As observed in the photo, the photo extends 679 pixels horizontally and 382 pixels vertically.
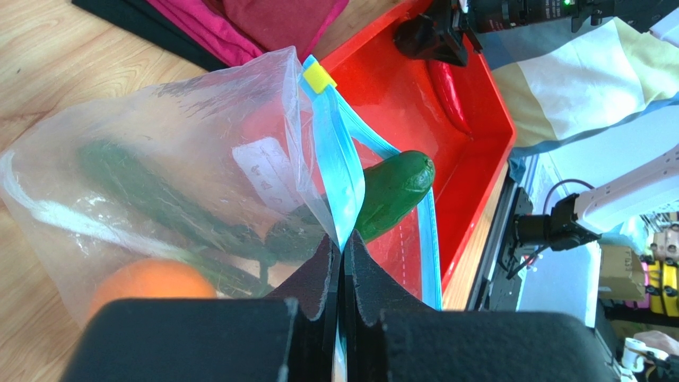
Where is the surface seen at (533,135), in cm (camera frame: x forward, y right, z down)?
(67.0, 37.0, -11.5)

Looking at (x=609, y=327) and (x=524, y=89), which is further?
(x=609, y=327)

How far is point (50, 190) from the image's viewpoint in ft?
0.79

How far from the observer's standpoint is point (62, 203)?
24.3 centimetres

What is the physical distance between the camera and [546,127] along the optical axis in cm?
64.5

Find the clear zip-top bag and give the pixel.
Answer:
(159,152)

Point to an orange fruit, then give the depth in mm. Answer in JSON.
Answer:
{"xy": [151, 282], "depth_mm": 231}

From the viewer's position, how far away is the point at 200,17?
0.959 ft

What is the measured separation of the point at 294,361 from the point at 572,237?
71.4 centimetres

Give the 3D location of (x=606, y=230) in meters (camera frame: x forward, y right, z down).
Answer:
(0.577, 0.443, 0.062)

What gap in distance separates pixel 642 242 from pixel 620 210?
374.4cm

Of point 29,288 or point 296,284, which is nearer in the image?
point 296,284

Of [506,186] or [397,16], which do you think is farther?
[506,186]

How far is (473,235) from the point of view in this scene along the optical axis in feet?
2.04

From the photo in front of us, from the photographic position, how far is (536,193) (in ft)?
2.67

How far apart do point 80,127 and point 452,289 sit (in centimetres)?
52.5

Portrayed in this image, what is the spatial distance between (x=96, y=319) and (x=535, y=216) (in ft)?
2.51

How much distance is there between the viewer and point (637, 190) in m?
0.50

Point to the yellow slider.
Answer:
[319, 77]

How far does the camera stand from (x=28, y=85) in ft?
0.81
